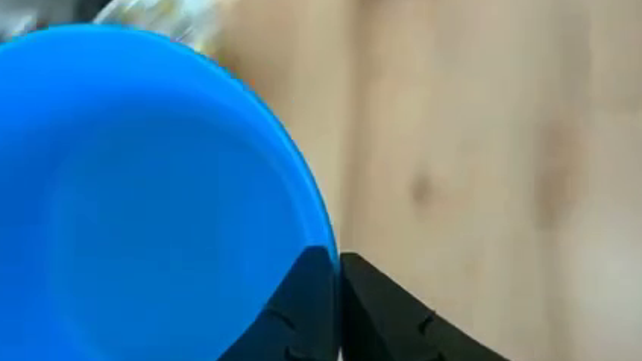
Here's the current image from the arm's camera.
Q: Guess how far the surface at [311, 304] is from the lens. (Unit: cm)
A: 7.8
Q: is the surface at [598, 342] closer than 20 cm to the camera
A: no
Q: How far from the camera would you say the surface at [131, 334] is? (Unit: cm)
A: 14.8
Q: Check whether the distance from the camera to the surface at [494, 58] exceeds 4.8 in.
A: yes
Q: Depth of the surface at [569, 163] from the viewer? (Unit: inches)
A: 10.5
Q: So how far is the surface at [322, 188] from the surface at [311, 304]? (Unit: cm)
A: 23.4
